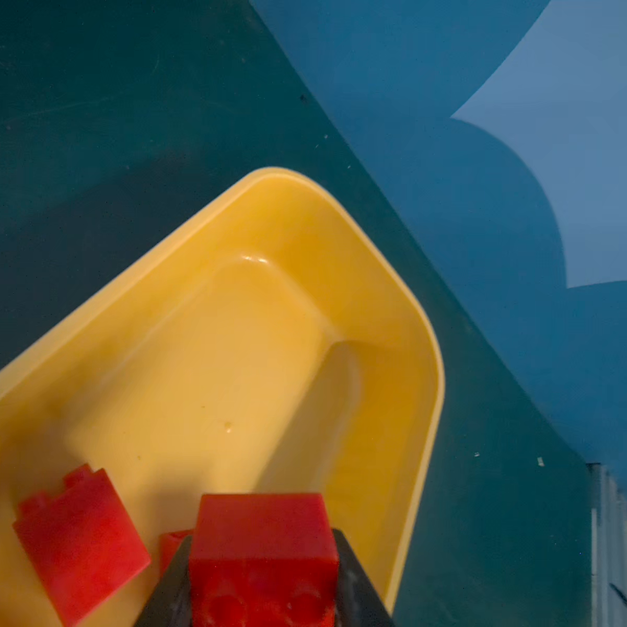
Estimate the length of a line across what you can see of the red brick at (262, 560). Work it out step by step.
Physical size ≈ 3.3 cm
Edges: (188, 560), (338, 560)
Apparent size = 338 − 188 = 150 px
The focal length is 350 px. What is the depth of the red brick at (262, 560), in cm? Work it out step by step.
Distance = focal length × physical size / apparent size = 350 × 3.3 / 150 = 7.7 cm
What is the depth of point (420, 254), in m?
0.392
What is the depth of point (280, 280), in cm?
24.7
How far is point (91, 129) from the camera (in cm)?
21.5
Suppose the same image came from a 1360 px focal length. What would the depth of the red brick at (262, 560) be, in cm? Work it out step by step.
Distance = focal length × physical size / apparent size = 1360 × 3.3 / 150 = 29.9 cm
